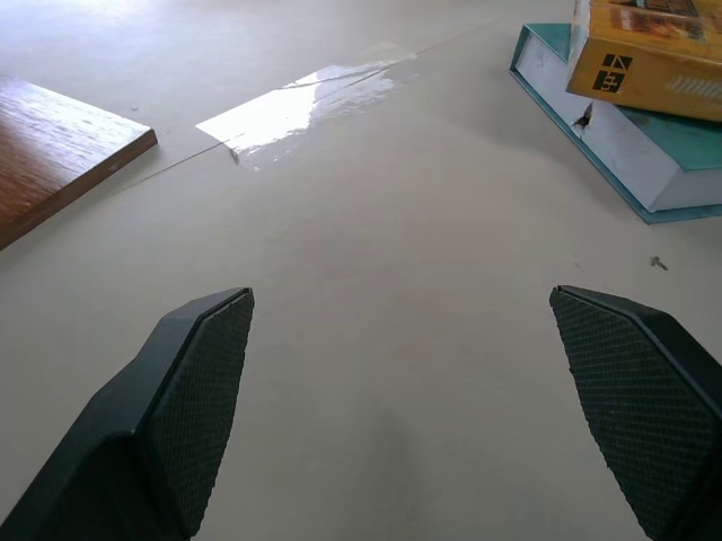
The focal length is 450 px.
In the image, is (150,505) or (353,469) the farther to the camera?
(353,469)

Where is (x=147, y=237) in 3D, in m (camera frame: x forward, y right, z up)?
(0.188, -0.091, 0.015)

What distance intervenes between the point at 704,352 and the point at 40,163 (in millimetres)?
256

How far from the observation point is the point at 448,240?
20.0 centimetres

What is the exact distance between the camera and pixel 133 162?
22.5 centimetres

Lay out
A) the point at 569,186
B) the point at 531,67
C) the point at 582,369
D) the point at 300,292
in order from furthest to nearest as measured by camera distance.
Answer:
the point at 531,67, the point at 569,186, the point at 300,292, the point at 582,369

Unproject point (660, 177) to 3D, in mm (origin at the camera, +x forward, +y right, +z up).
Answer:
(221, 151, 48)

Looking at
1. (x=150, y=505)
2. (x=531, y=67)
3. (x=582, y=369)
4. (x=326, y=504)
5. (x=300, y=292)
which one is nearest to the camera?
(x=150, y=505)

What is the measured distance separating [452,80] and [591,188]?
125 millimetres

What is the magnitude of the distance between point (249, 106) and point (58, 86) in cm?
12.1

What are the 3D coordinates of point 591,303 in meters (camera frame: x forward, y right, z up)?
(0.085, 0.045, -0.006)

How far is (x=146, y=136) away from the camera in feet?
0.753

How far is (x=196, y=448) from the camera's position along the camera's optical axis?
6.9 cm

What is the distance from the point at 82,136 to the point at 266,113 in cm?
9.6

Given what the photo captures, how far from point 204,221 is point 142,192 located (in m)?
0.038

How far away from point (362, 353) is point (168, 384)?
98 millimetres

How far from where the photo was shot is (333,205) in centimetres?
21.0

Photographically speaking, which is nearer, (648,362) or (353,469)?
(648,362)

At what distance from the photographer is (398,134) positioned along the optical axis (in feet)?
0.827

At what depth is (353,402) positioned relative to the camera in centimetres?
14.2

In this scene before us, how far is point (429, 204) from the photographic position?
0.707ft

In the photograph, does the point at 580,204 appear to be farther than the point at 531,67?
No

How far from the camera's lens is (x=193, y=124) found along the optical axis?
0.250 meters
